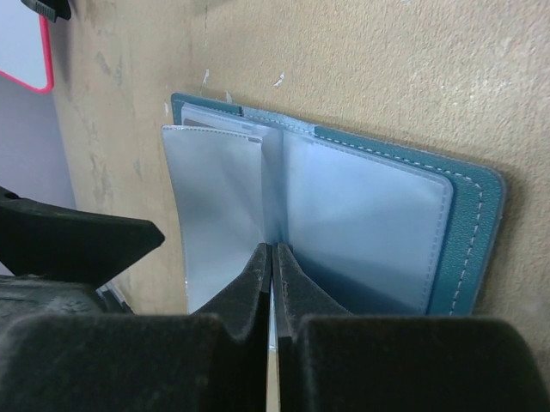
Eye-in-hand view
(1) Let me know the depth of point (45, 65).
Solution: approximately 387 mm
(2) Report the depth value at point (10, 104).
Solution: approximately 542 mm
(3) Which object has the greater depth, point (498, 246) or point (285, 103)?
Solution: point (285, 103)
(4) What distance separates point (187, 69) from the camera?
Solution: approximately 189 mm
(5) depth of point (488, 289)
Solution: approximately 90 mm
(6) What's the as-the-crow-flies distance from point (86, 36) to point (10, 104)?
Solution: approximately 311 mm
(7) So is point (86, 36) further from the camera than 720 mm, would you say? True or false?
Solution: false
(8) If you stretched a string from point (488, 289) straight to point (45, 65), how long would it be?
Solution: approximately 447 mm
